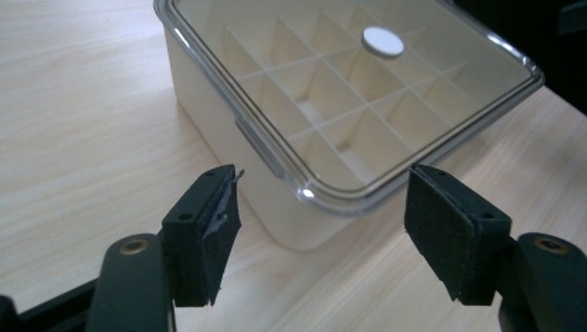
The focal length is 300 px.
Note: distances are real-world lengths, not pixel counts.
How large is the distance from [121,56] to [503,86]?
1.210 feet

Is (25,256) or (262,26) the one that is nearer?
(25,256)

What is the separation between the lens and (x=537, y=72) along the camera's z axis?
0.27m

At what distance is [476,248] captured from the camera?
6.8 cm

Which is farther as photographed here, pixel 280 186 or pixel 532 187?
pixel 532 187

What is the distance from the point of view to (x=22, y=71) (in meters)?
0.23

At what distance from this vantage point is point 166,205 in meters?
0.20

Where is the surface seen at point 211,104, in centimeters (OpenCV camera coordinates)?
(-5.3, -4.0, 19.3)

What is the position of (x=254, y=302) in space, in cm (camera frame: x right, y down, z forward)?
(-2.5, 8.4, 18.6)

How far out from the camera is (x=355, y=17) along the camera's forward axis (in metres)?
0.35

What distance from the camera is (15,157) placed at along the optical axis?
198 millimetres

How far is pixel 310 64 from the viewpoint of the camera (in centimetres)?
26.2

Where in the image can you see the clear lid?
(360, 76)

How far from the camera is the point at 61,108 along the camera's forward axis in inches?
8.88

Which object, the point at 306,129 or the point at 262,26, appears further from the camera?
the point at 262,26

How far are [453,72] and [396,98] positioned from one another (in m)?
0.11

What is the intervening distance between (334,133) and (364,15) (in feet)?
0.60

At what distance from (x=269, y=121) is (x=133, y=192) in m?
0.12
